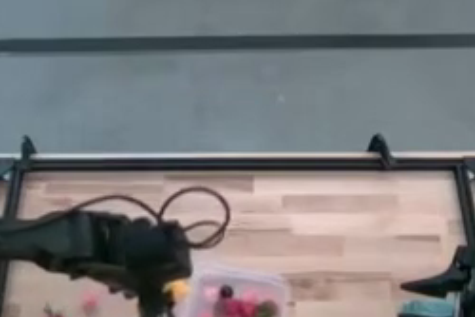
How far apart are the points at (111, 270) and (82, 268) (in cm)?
3.5
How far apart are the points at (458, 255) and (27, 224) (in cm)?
59.7
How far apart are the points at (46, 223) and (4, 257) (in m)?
0.063
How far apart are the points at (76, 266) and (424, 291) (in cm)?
50.4
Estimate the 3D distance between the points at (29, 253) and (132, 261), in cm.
12.5
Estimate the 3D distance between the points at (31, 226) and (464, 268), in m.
0.598
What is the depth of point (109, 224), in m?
0.769
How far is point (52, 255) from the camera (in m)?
0.705
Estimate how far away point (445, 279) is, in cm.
86.7
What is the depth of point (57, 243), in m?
0.713
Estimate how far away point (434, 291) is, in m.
0.893
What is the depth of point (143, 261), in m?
0.762
